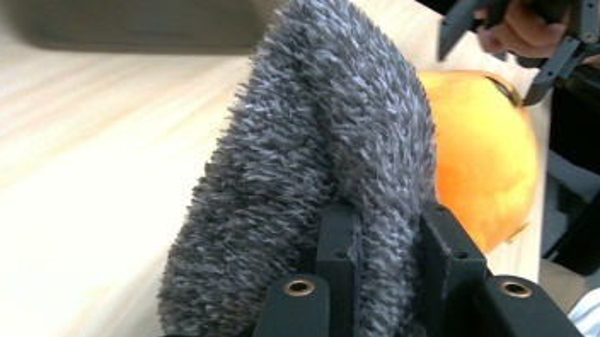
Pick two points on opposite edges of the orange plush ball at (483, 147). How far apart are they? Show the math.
True size ≈ 10.2 cm
Opposite edges: (471, 72), (499, 242)
Apparent size = √((499 - 471)² + (242 - 72)²) = 172 px
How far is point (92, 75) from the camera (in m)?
0.263
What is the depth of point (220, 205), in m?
0.096
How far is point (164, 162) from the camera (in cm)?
23.9
